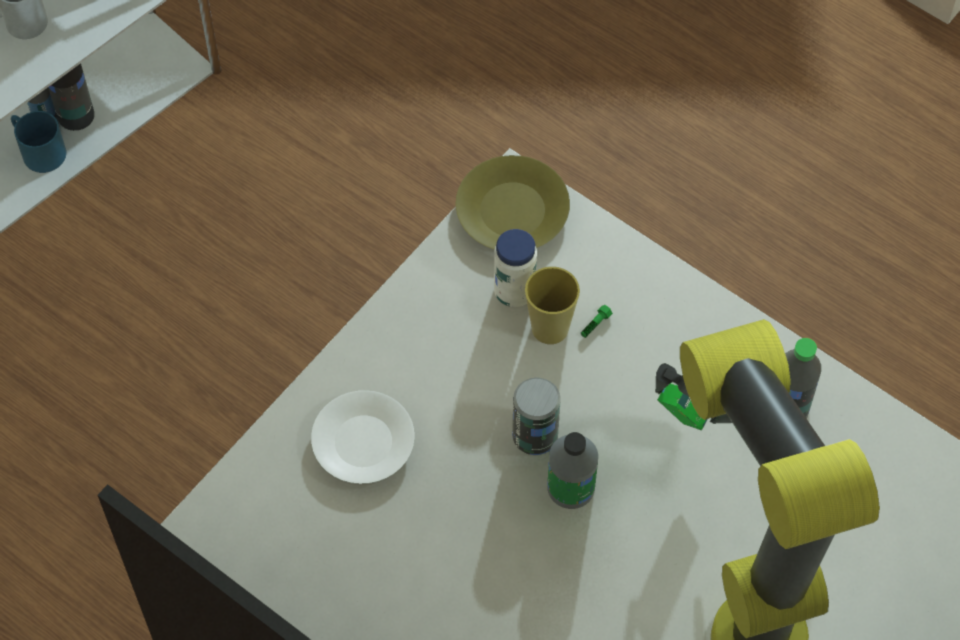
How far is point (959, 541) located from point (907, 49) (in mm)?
1761

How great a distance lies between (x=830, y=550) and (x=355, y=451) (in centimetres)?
68.5

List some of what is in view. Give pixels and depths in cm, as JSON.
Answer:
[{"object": "bottle", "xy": [572, 471], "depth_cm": 291.4}]

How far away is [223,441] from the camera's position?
4.047m

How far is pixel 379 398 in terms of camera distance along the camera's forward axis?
307.4cm

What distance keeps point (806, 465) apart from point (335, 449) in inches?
34.07

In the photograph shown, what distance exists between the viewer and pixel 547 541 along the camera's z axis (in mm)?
2984

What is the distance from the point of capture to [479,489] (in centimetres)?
302.3

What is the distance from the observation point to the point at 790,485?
238.6cm

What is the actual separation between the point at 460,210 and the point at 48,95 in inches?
55.74

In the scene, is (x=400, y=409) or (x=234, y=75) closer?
(x=400, y=409)

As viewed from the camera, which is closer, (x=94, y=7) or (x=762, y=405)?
(x=762, y=405)

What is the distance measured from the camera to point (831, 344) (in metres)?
4.148

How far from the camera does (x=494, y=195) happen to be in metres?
3.258

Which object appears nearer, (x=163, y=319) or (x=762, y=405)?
(x=762, y=405)

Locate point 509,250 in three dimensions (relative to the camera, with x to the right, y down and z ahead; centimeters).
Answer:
(4.2, -10.0, 305.9)

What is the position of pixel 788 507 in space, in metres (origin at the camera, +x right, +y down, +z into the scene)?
(0.345, 0.209, 2.379)

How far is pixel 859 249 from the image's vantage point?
13.951 ft
